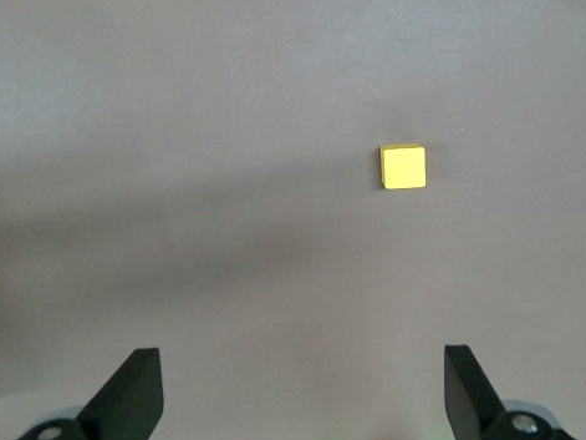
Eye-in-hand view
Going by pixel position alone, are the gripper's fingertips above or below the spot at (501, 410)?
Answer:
above
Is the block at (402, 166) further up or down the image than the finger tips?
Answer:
up
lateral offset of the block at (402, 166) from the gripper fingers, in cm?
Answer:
right: 9.7 cm
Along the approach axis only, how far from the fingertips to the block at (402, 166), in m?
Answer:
0.430 m
